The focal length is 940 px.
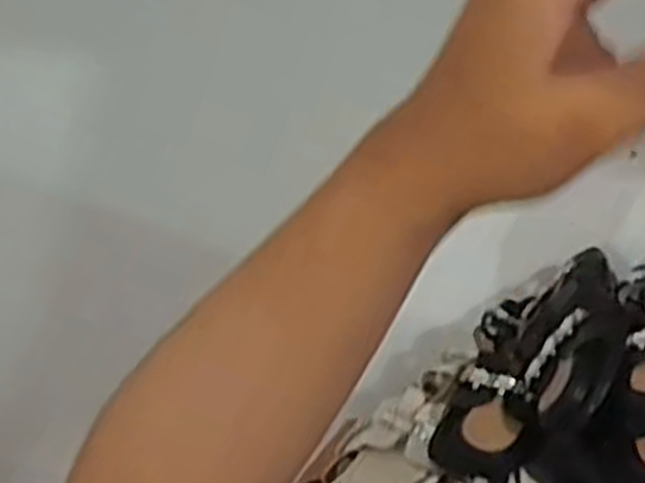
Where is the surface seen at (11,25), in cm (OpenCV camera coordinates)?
(-37.0, -25.8, 125.0)

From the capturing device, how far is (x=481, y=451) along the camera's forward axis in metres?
0.772

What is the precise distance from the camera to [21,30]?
4.114 ft

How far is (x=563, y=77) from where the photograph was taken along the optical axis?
0.791 feet

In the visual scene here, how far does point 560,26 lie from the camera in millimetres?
235

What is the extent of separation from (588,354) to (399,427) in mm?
206

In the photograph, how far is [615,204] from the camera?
878 millimetres

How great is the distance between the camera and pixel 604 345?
0.727 m

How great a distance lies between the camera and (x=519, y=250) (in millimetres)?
964

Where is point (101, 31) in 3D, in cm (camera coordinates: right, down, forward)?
(-25.7, -24.7, 121.2)

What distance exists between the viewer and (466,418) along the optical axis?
31.38 inches

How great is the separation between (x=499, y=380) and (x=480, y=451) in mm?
77

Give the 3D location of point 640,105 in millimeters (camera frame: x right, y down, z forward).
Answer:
(80, -34, 233)

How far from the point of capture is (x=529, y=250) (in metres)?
0.959
